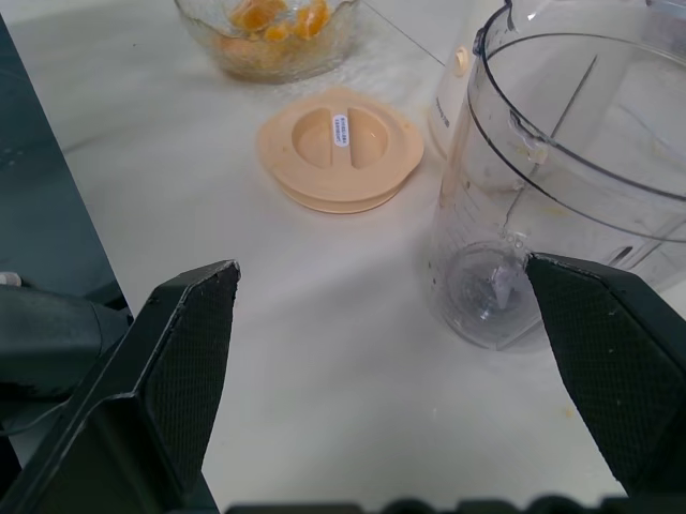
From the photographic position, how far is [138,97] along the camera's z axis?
1.323 ft

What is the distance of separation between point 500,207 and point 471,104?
4.3 centimetres

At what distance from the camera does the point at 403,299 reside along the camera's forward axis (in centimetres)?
29.6

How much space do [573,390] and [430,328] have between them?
203 millimetres

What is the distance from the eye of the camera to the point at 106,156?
1.184 feet

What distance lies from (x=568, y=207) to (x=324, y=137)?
0.26m

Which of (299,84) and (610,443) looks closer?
(610,443)

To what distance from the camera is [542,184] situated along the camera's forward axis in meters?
0.14

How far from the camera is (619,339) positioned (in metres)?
0.07

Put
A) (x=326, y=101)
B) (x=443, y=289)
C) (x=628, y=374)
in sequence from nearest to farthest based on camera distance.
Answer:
(x=628, y=374) < (x=443, y=289) < (x=326, y=101)

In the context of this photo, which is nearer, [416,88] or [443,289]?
[443,289]

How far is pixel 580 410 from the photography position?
0.266ft

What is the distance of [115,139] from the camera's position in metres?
0.37

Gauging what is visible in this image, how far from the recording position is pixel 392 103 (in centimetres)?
42.2

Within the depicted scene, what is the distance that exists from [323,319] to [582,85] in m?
0.20

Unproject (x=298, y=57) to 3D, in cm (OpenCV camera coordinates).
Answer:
(-4.0, -19.2, 40.4)

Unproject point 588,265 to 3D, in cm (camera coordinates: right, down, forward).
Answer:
(5.1, 0.2, 8.6)

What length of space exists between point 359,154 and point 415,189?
0.06 m

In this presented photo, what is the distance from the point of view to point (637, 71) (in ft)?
0.67

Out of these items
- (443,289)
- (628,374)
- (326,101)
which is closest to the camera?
(628,374)

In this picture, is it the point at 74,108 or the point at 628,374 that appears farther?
the point at 74,108

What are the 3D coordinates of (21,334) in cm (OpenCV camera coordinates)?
(-29.0, 7.1, 38.0)

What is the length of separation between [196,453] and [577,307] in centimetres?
7.5
